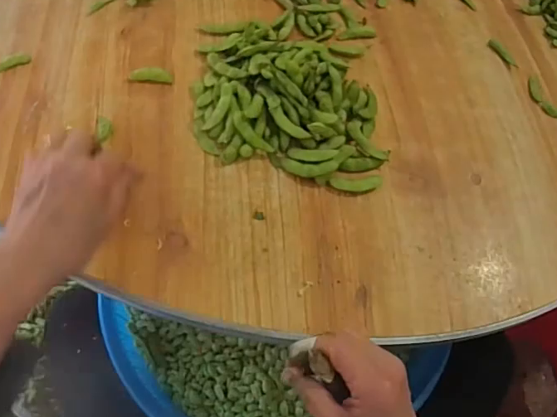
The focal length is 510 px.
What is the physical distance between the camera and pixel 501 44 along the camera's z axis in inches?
23.24

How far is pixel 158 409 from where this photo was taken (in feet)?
1.660

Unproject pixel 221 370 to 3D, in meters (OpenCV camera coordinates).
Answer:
(-0.063, 0.184, 0.557)

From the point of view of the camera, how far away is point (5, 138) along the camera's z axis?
461 millimetres

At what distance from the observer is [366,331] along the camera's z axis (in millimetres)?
408

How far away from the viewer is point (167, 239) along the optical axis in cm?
42.8

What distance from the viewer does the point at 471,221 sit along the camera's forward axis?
467 millimetres

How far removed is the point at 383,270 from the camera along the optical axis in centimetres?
43.6

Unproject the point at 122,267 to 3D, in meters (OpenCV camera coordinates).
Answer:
(-0.130, 0.048, 0.413)

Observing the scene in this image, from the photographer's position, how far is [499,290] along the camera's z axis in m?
0.436

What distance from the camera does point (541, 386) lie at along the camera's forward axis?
3.778 feet

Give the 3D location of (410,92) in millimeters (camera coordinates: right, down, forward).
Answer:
(144, -126, 529)
